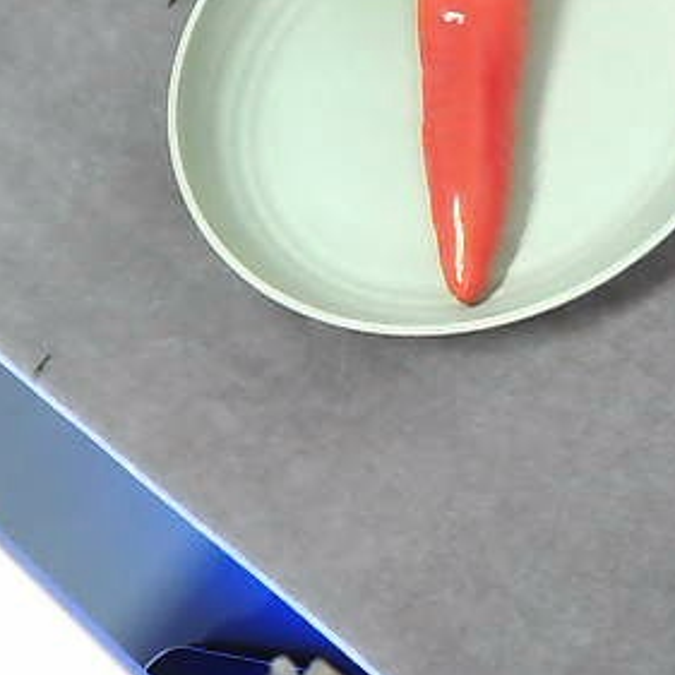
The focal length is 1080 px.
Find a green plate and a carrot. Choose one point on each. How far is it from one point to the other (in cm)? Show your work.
Green plate: at (308, 111), depth ≈ 40.0 cm
Carrot: at (474, 85), depth ≈ 35.6 cm
Offset across the image ≈ 5.4 cm
Depth offset = 40.0 - 35.6 = 4.4 cm
Distance = √(offset across the image² + depth offset²) = √(5.4² + 4.4²) = 7.0 cm
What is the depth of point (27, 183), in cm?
42.7
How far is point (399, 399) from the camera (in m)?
0.360
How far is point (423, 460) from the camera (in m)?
0.352
